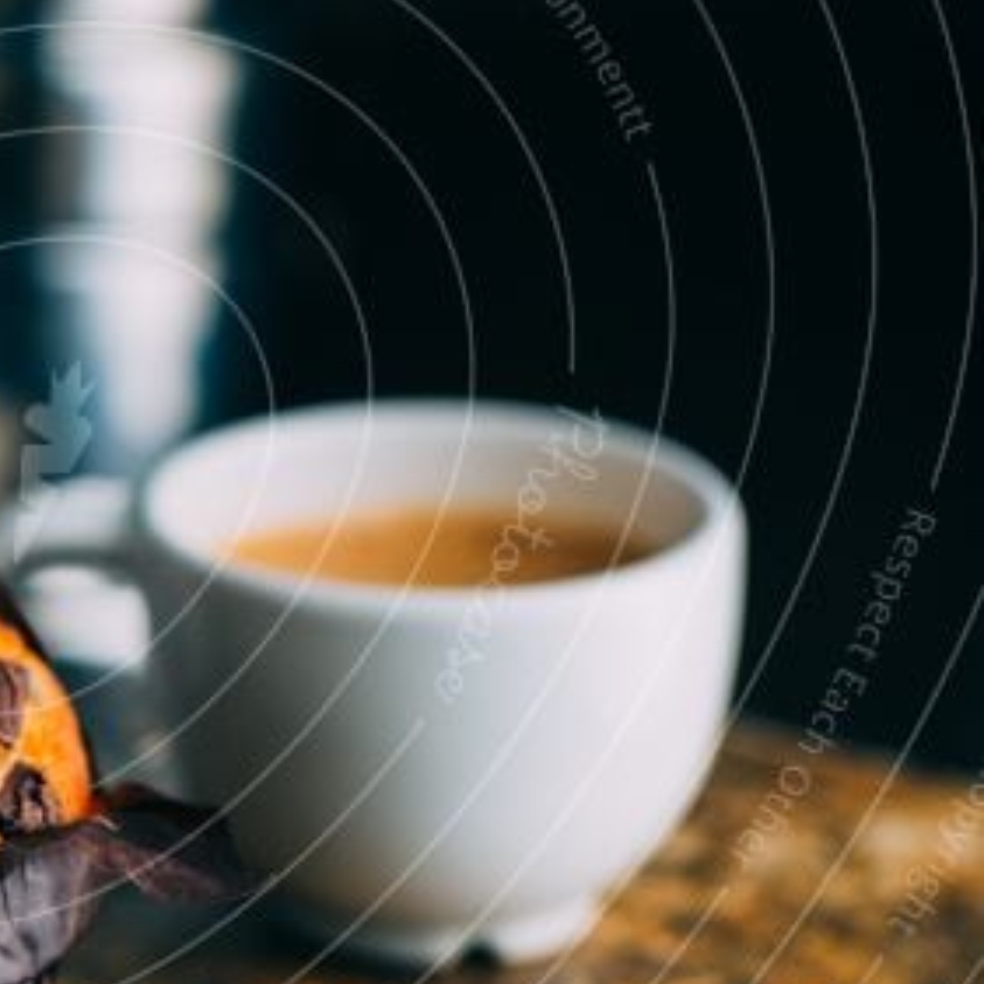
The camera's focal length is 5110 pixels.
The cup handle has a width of 2 cm.
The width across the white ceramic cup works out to 7 cm.
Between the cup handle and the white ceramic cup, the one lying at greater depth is the cup handle.
